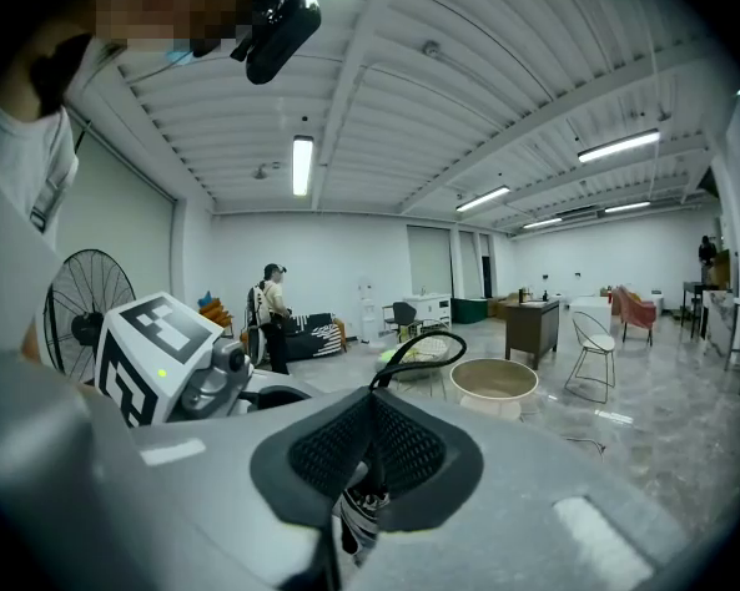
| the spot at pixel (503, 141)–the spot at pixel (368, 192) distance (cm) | 237 |
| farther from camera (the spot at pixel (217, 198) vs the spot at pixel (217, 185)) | spot at pixel (217, 198) |
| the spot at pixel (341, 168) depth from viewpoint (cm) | 248 |
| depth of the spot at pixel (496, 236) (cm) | 495 |
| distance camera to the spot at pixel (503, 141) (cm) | 157 |
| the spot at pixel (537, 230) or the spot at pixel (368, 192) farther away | spot at pixel (537, 230) |
